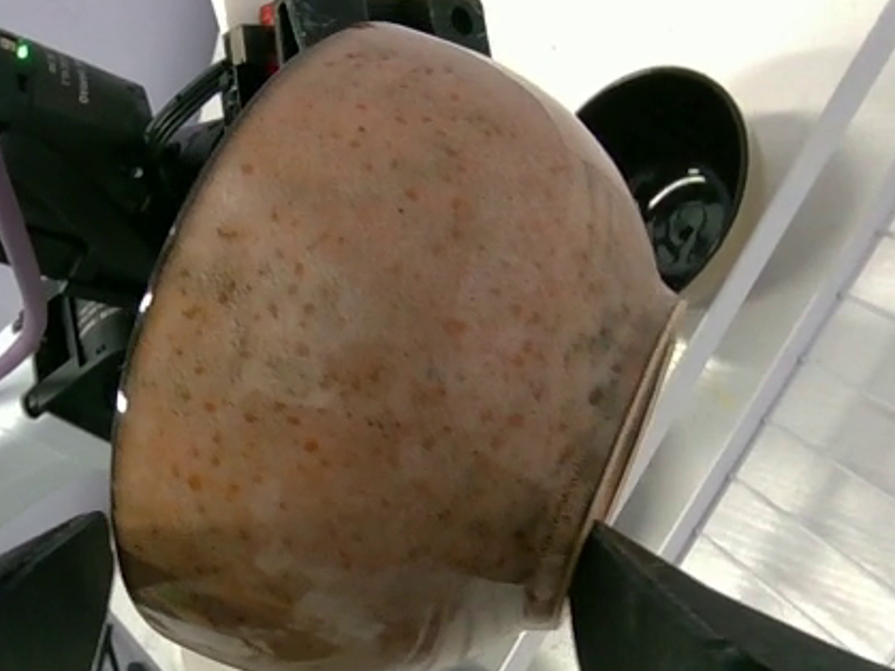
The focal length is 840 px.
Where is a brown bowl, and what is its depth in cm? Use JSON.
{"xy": [402, 347], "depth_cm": 11.3}
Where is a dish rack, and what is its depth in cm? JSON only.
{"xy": [857, 509], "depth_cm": 33.6}
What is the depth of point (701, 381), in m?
0.40
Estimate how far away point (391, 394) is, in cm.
11.3
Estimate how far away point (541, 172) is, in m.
0.12
